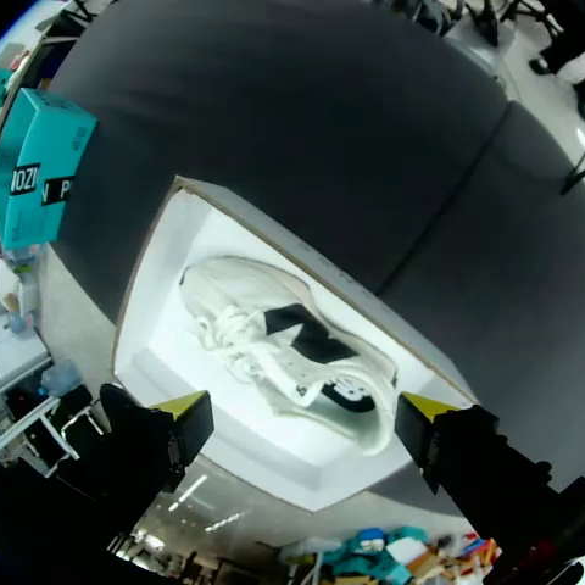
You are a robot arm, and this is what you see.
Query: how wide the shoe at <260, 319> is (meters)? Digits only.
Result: 0.099
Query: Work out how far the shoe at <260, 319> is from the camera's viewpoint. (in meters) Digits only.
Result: 0.248
